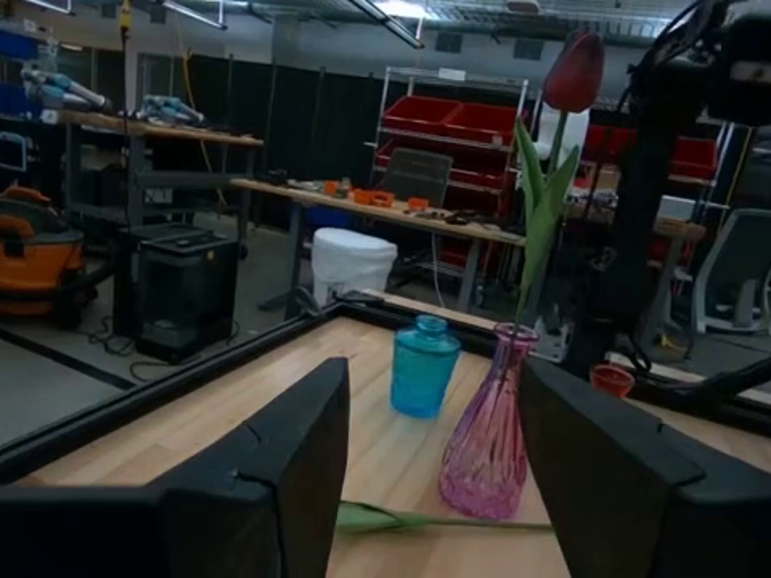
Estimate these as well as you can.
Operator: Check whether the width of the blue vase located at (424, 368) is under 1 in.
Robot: No
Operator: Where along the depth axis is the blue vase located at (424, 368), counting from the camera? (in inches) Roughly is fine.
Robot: Approx. 20 in
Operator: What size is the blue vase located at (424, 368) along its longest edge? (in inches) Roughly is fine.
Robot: Approx. 4 in
